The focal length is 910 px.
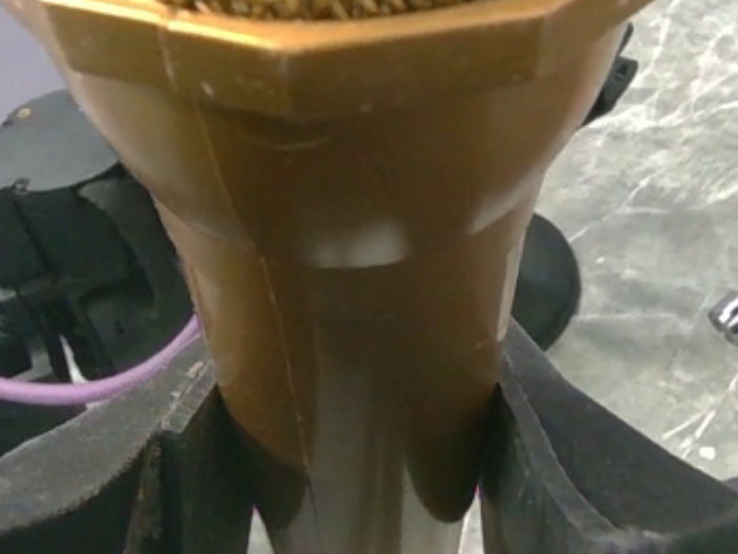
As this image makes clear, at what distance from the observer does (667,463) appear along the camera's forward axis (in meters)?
0.08

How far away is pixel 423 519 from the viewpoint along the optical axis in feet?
0.38

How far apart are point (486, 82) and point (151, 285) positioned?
12.51 inches

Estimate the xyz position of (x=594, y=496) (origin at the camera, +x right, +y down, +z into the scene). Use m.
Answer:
(0.018, 0.017, 0.073)

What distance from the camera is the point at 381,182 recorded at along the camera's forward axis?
0.211 feet

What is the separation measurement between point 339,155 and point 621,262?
48.6 cm

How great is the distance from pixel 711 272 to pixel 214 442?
447 mm

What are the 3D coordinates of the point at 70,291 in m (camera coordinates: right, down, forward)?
(-0.113, 0.005, 0.349)

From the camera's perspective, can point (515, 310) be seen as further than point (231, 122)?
Yes

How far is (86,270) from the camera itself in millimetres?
343

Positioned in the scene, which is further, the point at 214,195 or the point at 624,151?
the point at 624,151

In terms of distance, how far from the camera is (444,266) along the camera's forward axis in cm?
7.7

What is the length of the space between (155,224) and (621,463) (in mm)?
280

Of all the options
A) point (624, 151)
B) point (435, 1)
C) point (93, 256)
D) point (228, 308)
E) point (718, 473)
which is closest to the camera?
point (435, 1)

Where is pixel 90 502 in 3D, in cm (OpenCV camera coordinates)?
(-2.1, 1.7, 7.2)

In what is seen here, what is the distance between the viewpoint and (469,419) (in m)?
0.10

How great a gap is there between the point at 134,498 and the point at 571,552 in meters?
0.04

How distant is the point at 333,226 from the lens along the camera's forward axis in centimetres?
6.8

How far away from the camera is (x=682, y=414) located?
18.42 inches

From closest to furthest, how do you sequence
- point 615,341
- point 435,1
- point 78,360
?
point 435,1 → point 78,360 → point 615,341

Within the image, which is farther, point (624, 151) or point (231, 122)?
point (624, 151)

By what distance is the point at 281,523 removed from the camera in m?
0.12

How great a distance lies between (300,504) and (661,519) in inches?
2.15
